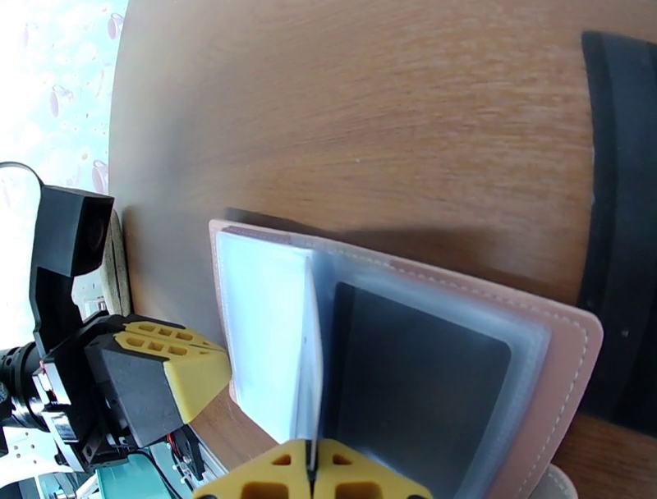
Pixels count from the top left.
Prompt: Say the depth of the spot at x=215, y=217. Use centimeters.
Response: roughly 16.7 centimeters

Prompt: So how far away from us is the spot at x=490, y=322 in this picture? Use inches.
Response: roughly 2.6 inches

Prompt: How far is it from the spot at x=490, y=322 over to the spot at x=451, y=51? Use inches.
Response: roughly 2.5 inches

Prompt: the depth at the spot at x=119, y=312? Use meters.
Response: roughly 0.382 meters

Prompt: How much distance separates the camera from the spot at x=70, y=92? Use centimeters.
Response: roughly 41.9 centimeters

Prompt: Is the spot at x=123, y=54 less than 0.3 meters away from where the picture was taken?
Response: no

